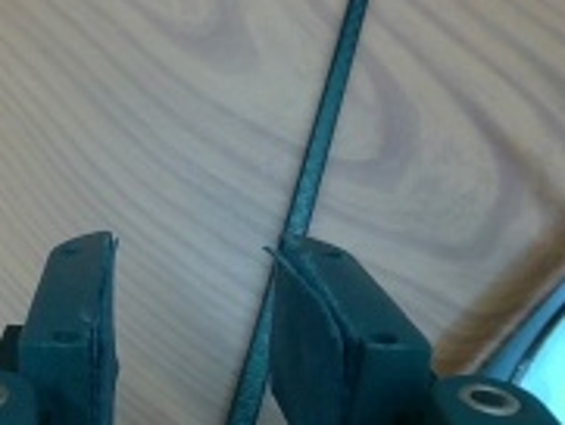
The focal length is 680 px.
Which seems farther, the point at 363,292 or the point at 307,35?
the point at 307,35

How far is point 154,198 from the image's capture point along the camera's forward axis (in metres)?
0.162

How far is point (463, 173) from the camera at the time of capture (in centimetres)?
18.1

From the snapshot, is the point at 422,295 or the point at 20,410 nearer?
the point at 20,410

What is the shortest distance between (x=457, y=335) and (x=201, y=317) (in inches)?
2.25

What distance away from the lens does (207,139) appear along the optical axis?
0.172m

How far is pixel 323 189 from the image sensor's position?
17.2 centimetres

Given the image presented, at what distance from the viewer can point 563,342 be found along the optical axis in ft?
0.460

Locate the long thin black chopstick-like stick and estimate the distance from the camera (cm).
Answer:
(319, 173), 17.2 cm

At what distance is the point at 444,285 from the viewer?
16.7 cm

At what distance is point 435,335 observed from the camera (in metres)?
0.161

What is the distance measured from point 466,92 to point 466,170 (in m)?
0.023

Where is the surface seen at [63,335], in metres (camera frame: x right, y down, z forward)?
(-0.024, 0.013, 0.071)

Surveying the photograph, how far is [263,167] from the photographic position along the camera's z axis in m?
0.172

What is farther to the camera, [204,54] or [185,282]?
[204,54]

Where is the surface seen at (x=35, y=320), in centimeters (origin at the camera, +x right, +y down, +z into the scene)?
(-2.8, 1.2, 7.3)

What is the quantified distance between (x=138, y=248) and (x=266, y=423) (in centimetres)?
4.9

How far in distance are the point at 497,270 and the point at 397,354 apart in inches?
4.04
